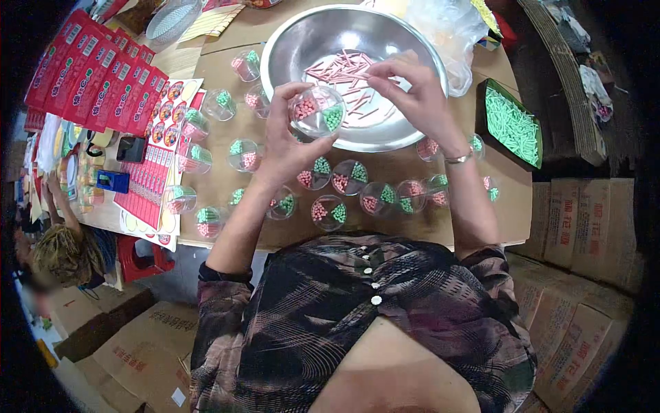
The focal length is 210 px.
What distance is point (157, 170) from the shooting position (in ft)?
1.380

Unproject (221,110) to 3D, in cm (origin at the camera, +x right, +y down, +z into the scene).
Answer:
(-24.7, -21.8, 40.3)

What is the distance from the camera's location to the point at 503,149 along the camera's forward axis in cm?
40.2

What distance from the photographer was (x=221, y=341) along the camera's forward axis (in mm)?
175

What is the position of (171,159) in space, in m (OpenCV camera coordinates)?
(-0.395, -0.116, 0.413)

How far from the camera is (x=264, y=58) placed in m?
0.313

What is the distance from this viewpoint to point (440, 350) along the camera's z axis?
13.7cm

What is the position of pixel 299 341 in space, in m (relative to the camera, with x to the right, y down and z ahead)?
(-0.026, 0.122, 0.160)

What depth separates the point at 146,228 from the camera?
1.411ft

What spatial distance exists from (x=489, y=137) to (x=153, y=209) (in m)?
0.887

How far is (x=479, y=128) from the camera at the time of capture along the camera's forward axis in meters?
0.413

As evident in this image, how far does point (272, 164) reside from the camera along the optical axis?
249mm

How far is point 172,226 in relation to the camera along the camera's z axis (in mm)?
428
